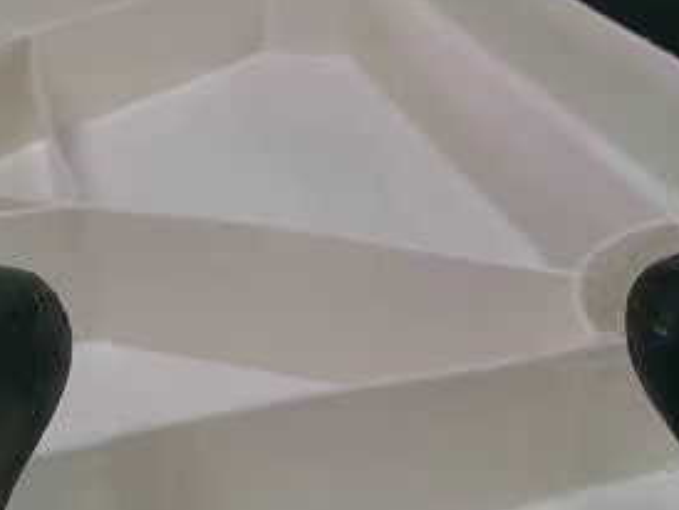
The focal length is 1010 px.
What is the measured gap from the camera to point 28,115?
261mm

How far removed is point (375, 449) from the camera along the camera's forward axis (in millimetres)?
154

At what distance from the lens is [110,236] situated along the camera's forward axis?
0.608 ft

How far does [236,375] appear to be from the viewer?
0.631 ft

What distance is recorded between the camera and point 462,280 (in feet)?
0.603

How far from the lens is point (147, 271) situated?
0.616 ft

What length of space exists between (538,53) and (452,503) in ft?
0.613

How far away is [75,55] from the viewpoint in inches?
10.73

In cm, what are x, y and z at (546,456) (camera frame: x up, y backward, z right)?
(-3.2, -16.2, 3.2)

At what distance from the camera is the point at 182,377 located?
0.623 feet

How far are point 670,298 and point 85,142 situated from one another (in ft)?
0.671

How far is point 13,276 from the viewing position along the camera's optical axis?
0.312 ft

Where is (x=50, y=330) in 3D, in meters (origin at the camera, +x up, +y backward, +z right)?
(-0.007, -0.098, -0.029)

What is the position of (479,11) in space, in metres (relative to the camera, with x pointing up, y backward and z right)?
(0.087, -0.355, 0.049)
